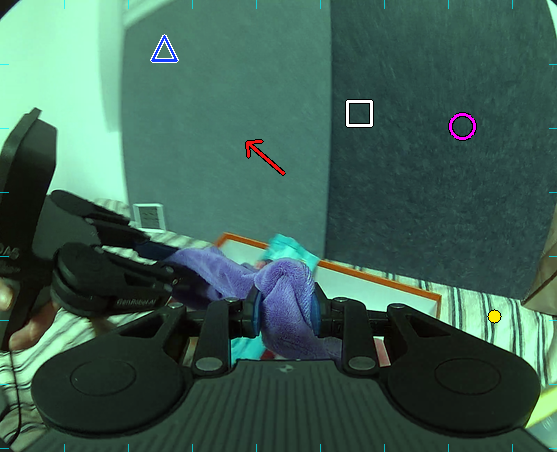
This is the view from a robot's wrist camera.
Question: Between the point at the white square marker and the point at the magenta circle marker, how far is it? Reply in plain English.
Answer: Roughly 15.0 centimetres in a straight line.

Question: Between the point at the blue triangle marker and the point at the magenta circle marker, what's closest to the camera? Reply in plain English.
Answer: That would be the point at the magenta circle marker.

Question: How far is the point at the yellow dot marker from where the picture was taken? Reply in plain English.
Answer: 30.1 centimetres.

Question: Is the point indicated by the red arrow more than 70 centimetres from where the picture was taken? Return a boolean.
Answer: False

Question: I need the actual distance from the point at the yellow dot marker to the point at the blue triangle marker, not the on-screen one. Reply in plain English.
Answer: About 81.6 centimetres apart.

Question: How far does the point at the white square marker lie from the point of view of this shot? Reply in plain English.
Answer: The depth is 33.4 centimetres.

